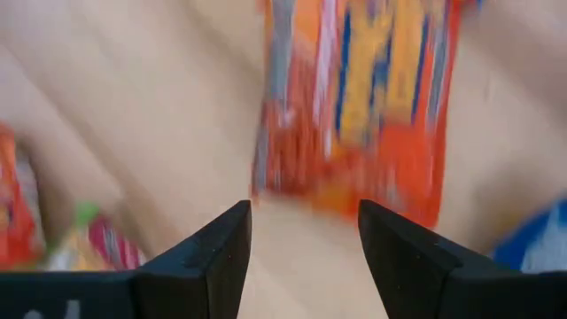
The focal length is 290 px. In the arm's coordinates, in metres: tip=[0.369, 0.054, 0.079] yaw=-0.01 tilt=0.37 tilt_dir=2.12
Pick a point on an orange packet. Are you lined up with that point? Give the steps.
Orange packet: pixel (354, 106)
Where the gripper would land: (320, 188)
Offset right in the picture ≈ 0.018 m
Offset up in the picture ≈ 0.046 m
Picture right, in the arm's axes = (cos(yaw), sin(yaw)) = (cos(-0.01), sin(-0.01)) = (1.000, -0.010)
Picture up, in the arm's axes = (-sin(yaw), cos(yaw)) = (0.010, 1.000)
Move = offset right × picture right + offset up × picture up = 0.018 × (1.000, -0.010) + 0.046 × (0.010, 1.000) = (0.018, 0.046) m
Target = tip + move = (0.369, 0.054) + (0.018, 0.046) = (0.387, 0.100) m
Distance to move = √(0.018² + 0.046²) = 0.049 m
Lined up (within 0.02 m)? 0.049 ≥ 0.02, so no
